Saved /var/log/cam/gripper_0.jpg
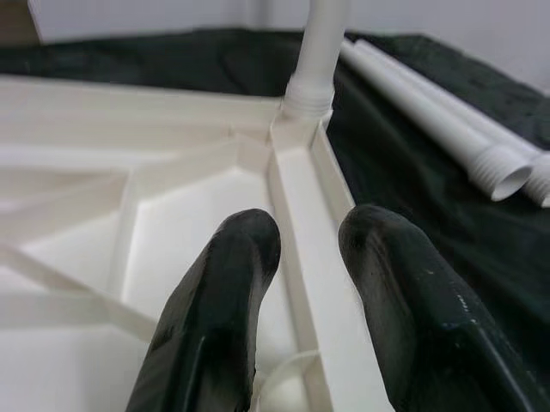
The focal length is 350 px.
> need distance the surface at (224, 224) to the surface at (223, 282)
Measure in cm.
about 2.3 centimetres
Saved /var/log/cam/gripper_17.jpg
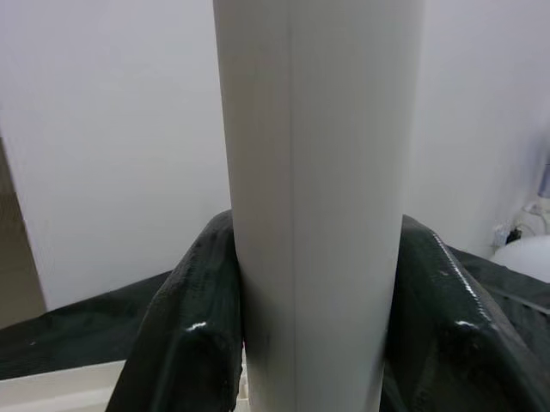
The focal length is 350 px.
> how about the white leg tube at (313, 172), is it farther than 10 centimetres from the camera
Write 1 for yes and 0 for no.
0
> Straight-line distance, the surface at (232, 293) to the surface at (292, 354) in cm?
about 1.8 centimetres
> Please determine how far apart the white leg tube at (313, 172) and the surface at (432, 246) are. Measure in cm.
about 3.0 centimetres
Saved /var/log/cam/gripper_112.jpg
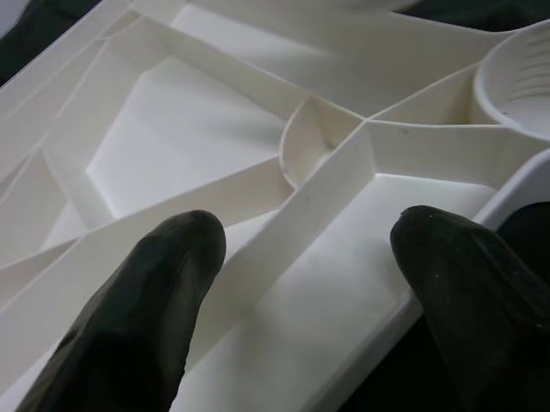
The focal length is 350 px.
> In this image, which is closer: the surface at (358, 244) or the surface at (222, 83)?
the surface at (358, 244)
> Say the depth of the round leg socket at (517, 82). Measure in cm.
about 12.7 centimetres
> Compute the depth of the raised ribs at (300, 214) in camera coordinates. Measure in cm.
about 13.4 centimetres
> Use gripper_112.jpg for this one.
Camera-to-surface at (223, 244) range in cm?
about 10.0 centimetres
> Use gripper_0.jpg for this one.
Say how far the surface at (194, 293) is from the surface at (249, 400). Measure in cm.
about 2.7 centimetres
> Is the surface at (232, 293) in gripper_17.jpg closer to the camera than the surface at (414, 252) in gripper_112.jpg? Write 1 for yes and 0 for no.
1
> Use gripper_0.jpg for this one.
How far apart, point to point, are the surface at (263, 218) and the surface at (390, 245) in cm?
about 3.3 centimetres
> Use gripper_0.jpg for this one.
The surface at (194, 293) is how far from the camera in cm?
about 6.2 centimetres
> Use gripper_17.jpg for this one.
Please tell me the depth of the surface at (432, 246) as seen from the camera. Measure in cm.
about 6.8 centimetres
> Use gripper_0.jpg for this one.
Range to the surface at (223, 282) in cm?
about 6.4 centimetres
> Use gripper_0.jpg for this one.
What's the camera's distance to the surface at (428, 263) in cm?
about 6.6 centimetres
